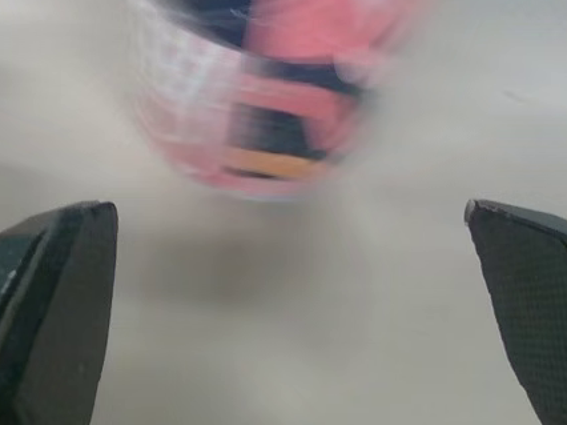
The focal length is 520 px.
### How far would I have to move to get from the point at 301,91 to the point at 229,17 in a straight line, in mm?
22 millimeters

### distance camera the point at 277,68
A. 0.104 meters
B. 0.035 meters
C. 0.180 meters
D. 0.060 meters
A

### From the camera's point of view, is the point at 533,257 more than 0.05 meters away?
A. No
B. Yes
B

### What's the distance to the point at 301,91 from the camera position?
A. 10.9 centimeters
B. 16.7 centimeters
A

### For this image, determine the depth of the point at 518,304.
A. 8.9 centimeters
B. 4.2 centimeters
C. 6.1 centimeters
A

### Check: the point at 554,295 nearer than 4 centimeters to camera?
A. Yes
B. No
B

